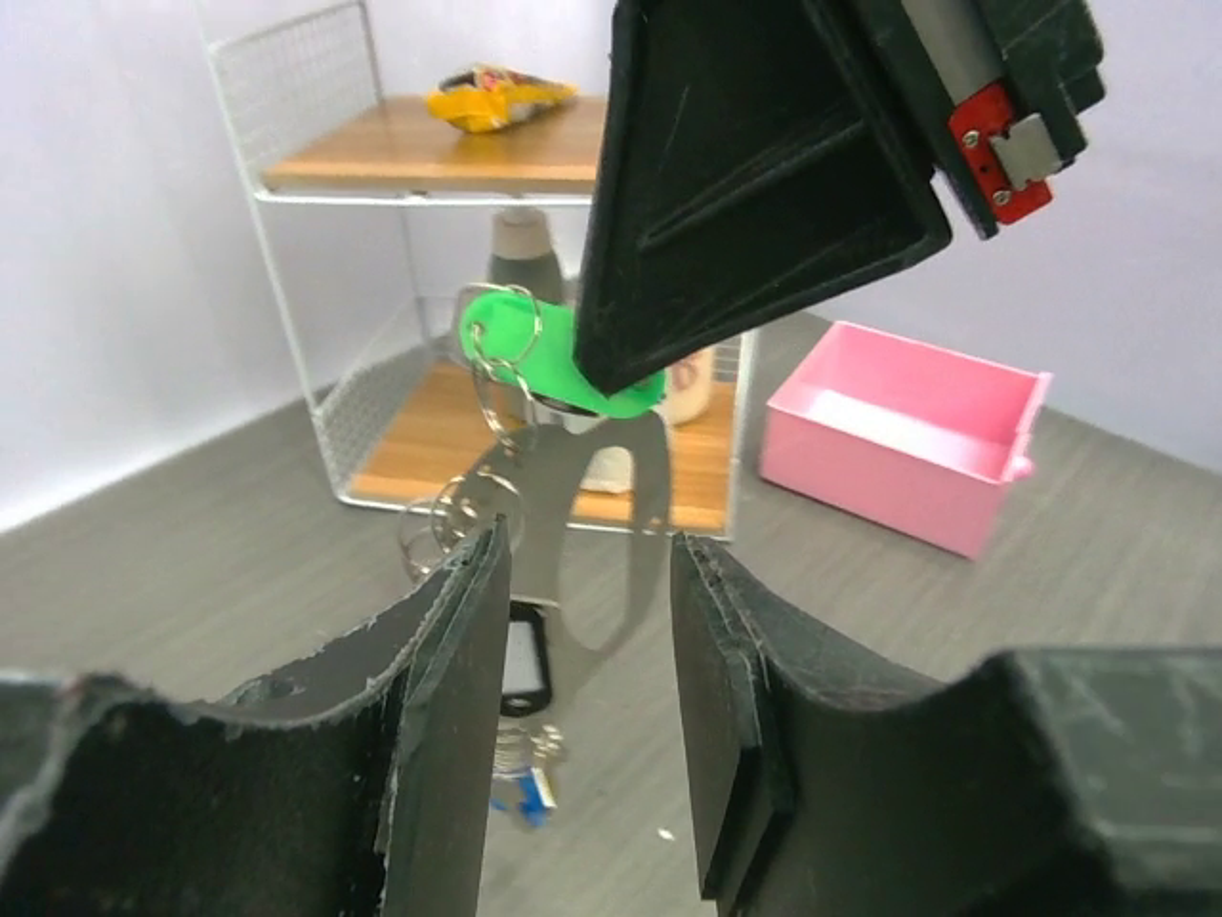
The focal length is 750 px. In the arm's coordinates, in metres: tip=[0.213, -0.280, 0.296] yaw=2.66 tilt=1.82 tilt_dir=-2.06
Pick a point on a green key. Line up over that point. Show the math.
Green key: pixel (503, 314)
Going straight down, the gripper lands: below the picture
Error right in the picture: about -0.021 m
Error up in the picture: about 0.046 m
Picture right, in the arm's axes = (cos(yaw), sin(yaw)) = (cos(2.66), sin(2.66)) = (-0.886, 0.463)
Picture up, in the arm's axes = (-sin(yaw), cos(yaw)) = (-0.463, -0.886)
Move = error right * picture right + error up * picture up = -0.021 * (-0.886, 0.463) + 0.046 * (-0.463, -0.886) = (-0.003, -0.050) m
Target = tip + move = (0.213, -0.280) + (-0.003, -0.050) = (0.210, -0.330) m
Distance to move = sqrt((-0.003)^2 + (-0.050)^2) = 0.050 m
Lined up already (within 0.02 m)? 0.050 >= 0.02, so no
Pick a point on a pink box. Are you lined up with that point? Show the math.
Pink box: pixel (867, 444)
Going straight down, the gripper lands: below the picture
Error right in the picture: about 0.177 m
Error up in the picture: about 0.309 m
Picture right, in the arm's axes = (cos(yaw), sin(yaw)) = (cos(2.66), sin(2.66)) = (-0.886, 0.463)
Picture up, in the arm's axes = (-sin(yaw), cos(yaw)) = (-0.463, -0.886)
Move = error right * picture right + error up * picture up = 0.177 * (-0.886, 0.463) + 0.309 * (-0.463, -0.886) = (-0.300, -0.192) m
Target = tip + move = (0.213, -0.280) + (-0.300, -0.192) = (-0.087, -0.472) m
Distance to move = sqrt((-0.300)^2 + (-0.192)^2) = 0.356 m
Lined up (within 0.02 m)? 0.356 >= 0.02, so no
